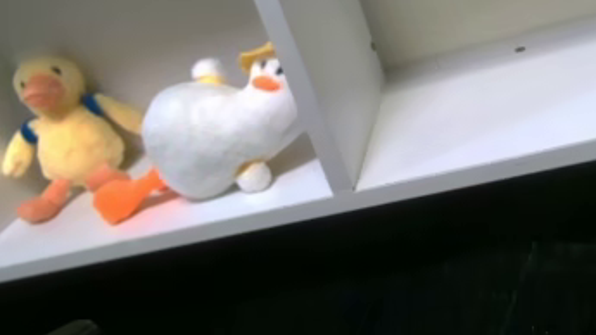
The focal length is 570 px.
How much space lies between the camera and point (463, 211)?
41.8cm

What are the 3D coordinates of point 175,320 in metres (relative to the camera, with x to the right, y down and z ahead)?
(-0.090, 0.115, 0.442)

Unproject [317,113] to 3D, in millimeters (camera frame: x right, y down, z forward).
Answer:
(11, -29, 301)

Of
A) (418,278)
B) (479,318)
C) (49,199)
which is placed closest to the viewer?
(479,318)

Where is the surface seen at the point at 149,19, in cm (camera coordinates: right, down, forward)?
(-11.7, -12.0, 47.7)

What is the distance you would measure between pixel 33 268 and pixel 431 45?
0.344m

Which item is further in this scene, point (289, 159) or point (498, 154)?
point (289, 159)

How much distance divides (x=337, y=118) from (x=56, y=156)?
10.28 inches

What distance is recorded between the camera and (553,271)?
1.071 feet

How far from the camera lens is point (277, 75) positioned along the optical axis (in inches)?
13.66

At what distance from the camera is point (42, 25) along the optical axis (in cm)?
50.2

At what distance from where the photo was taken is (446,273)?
0.366 m

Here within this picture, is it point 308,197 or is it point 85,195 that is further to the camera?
point 85,195

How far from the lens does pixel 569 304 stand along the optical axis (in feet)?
0.987

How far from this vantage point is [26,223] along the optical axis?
0.474 metres

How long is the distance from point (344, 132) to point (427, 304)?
0.121 m

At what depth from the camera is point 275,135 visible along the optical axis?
1.158ft

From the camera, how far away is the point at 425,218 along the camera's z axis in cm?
42.8

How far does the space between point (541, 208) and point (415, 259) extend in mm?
97

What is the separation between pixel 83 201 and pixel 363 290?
0.235 m

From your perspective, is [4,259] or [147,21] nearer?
[4,259]

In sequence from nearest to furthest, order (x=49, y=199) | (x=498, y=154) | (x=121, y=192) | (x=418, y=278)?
(x=498, y=154), (x=418, y=278), (x=121, y=192), (x=49, y=199)

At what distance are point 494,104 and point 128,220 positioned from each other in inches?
10.08
